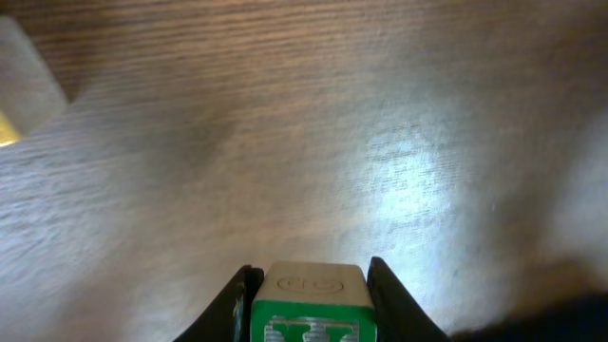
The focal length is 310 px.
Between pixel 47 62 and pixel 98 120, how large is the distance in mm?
23

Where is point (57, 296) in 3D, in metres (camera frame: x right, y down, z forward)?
(-0.119, 0.060, 0.148)

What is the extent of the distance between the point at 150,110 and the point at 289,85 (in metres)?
0.05

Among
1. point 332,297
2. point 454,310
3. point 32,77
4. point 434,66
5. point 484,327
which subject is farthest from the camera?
point 484,327

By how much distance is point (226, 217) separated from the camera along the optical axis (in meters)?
0.14

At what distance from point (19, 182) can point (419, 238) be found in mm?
189

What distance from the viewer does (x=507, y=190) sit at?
172 mm

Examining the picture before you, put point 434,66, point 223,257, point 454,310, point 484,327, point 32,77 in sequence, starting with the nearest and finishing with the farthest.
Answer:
point 32,77
point 434,66
point 223,257
point 454,310
point 484,327

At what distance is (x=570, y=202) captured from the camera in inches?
7.38

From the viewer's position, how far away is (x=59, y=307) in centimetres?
15.1

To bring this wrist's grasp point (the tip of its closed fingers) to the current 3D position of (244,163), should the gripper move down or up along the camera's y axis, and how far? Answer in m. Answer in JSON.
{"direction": "up", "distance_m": 0.037}

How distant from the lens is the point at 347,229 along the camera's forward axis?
6.39 inches

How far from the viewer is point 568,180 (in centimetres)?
17.7

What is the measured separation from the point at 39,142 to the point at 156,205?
0.05m

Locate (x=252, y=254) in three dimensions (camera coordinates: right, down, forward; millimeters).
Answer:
(-27, 42, 158)

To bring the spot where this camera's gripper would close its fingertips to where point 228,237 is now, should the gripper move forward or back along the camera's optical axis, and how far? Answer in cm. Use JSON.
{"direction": "forward", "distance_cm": 5.5}

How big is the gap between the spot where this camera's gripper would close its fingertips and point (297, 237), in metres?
0.06

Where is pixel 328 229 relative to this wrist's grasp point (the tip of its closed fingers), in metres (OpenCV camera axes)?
(0.013, -0.004, 0.065)

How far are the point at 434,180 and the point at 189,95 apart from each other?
12.2 centimetres

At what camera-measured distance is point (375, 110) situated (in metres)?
0.13

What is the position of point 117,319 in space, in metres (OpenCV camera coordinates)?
(-0.100, 0.079, 0.163)

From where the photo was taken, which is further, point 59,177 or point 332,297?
point 59,177

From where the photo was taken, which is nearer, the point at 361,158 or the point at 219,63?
the point at 219,63

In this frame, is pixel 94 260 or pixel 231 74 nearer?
pixel 231 74

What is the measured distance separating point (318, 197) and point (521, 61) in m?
0.11

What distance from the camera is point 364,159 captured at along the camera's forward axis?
14.3 centimetres

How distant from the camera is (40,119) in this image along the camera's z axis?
0.11m
